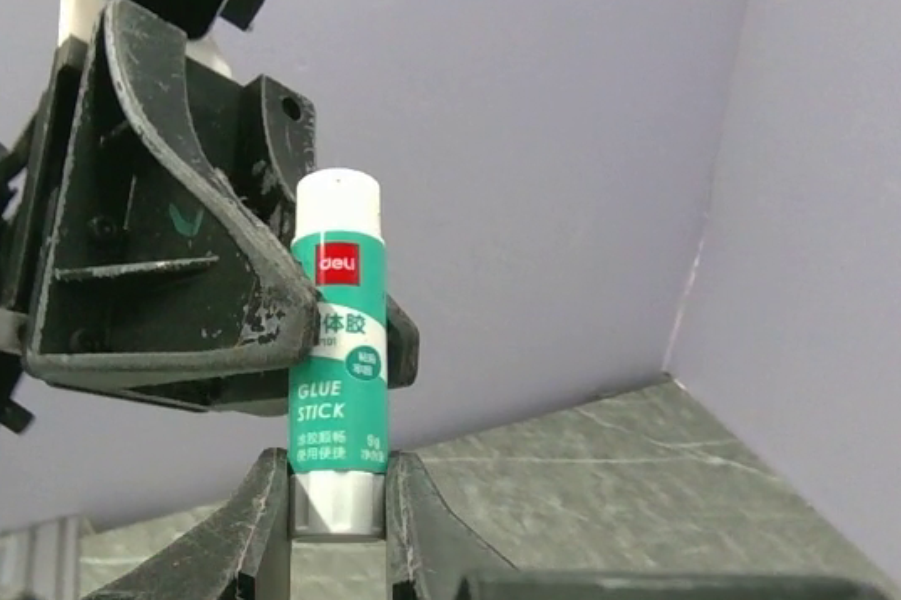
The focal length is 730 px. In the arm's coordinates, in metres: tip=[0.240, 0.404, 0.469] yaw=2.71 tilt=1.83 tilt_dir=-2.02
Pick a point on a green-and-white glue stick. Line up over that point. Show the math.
Green-and-white glue stick: at (341, 376)
Going straight down, the gripper lands at: (349, 468)
Error right in the picture ≈ 0.000 m
Error up in the picture ≈ 0.005 m
Picture right, in the arm's axes = (cos(yaw), sin(yaw)) = (cos(2.71), sin(2.71)) = (-0.908, 0.418)
Picture up, in the arm's axes = (-sin(yaw), cos(yaw)) = (-0.418, -0.908)
Move = error right · picture right + error up · picture up = 0.000 · (-0.908, 0.418) + 0.005 · (-0.418, -0.908) = (-0.002, -0.005) m
Goal = tip + move = (0.240, 0.404) + (-0.002, -0.005) = (0.238, 0.399) m
Distance to move = √((-0.002)² + (-0.005)²) = 0.005 m
Lined up before moving (within 0.02 m)? 0.005 < 0.02, so yes
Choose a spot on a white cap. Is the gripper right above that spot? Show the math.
White cap: at (336, 195)
Going straight down, the gripper lands at: (349, 468)
Error right in the picture ≈ -0.001 m
Error up in the picture ≈ 0.035 m
Picture right, in the arm's axes = (cos(yaw), sin(yaw)) = (cos(2.71), sin(2.71)) = (-0.908, 0.418)
Picture up, in the arm's axes = (-sin(yaw), cos(yaw)) = (-0.418, -0.908)
Move = error right · picture right + error up · picture up = -0.001 · (-0.908, 0.418) + 0.035 · (-0.418, -0.908) = (-0.014, -0.032) m
Goal = tip + move = (0.240, 0.404) + (-0.014, -0.032) = (0.226, 0.372) m
Distance to move = √((-0.014)² + (-0.032)²) = 0.035 m
Lined up (within 0.02 m)? 0.035 ≥ 0.02, so no
